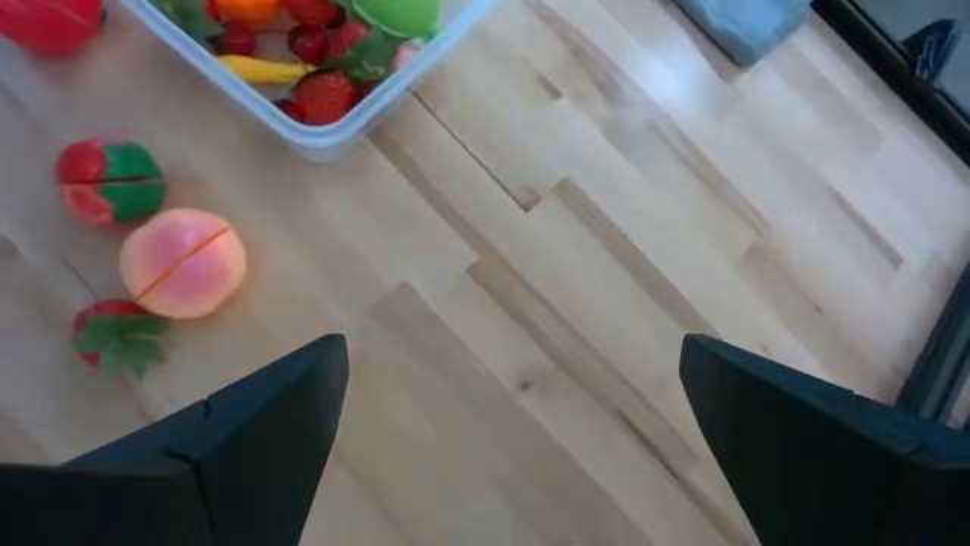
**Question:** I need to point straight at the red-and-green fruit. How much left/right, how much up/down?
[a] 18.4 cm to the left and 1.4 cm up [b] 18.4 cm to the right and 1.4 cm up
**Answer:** a

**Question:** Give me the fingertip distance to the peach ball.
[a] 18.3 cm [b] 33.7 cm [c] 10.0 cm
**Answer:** a

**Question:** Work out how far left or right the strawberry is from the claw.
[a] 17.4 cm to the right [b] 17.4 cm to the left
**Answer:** b

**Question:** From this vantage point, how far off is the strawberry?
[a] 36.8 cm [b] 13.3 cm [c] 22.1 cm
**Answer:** c

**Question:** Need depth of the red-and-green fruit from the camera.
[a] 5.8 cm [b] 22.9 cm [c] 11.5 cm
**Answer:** b

